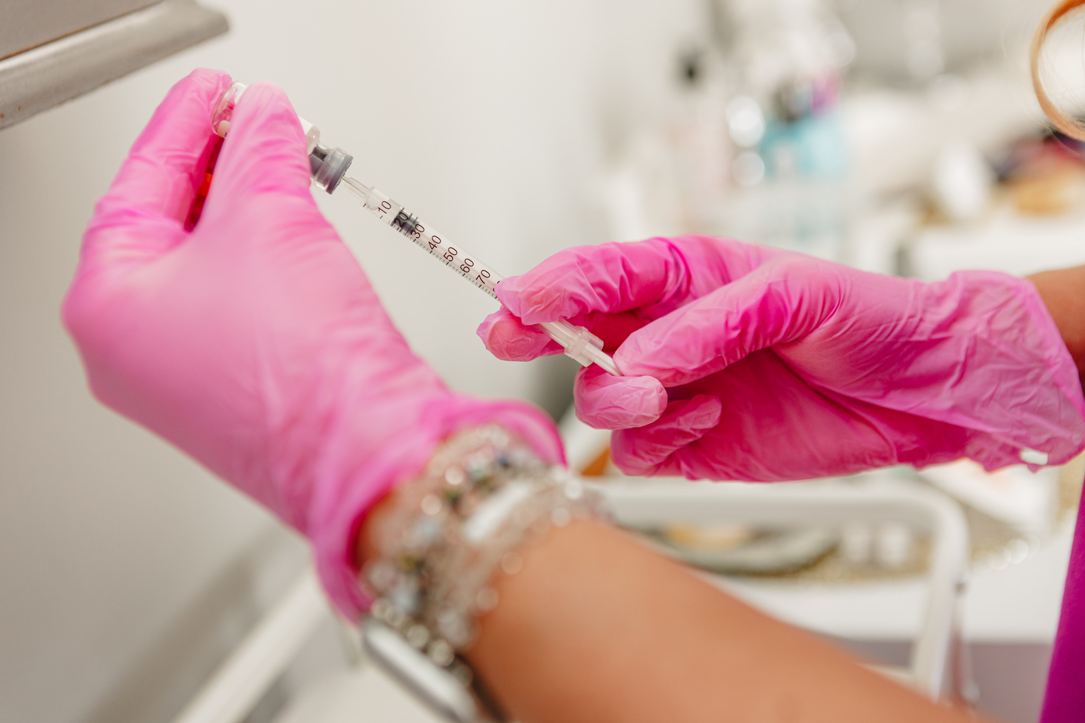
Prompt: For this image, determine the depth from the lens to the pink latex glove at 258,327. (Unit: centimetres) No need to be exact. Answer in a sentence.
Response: Measured from the camera, the pink latex glove at 258,327 is 35 cm away.

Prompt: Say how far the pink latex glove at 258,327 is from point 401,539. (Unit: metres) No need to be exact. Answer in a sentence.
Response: The direct distance between the pink latex glove at 258,327 and point 401,539 works out to 0.08 m.

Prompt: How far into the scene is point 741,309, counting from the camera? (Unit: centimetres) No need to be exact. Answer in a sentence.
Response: The estimated depth of point 741,309 from the camera is 43 cm.

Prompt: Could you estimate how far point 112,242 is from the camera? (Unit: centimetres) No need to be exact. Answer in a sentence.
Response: The distance between the lens and point 112,242 is 37 cm.

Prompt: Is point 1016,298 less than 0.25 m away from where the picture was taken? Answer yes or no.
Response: no

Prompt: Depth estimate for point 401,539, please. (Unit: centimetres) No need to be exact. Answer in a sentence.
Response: The z-distance from the camera to point 401,539 is 32 cm.

